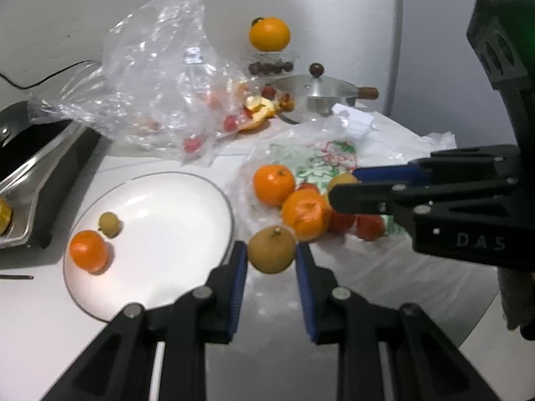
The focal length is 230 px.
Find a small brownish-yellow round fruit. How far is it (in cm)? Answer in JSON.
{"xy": [271, 254], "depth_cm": 11.3}
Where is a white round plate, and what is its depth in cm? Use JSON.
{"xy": [180, 212], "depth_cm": 23.2}
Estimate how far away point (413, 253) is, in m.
0.188
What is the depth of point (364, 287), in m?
0.168
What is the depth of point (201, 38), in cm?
30.4
